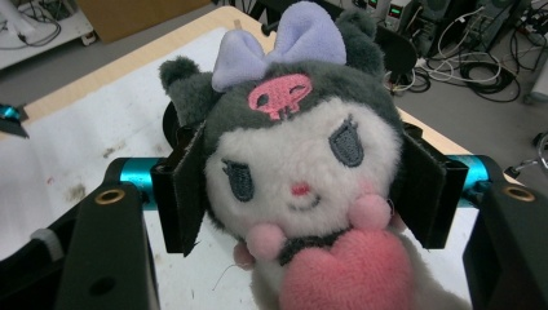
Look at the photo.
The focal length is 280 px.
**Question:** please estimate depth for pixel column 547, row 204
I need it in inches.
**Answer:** 2.6 inches

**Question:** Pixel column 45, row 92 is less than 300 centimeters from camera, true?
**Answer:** yes

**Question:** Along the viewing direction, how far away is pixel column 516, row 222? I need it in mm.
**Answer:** 61 millimeters

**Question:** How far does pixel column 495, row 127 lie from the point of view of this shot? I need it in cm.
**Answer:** 114.0 centimeters

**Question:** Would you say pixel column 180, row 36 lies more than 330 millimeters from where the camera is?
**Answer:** yes

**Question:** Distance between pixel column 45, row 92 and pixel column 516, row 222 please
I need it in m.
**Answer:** 1.876 meters

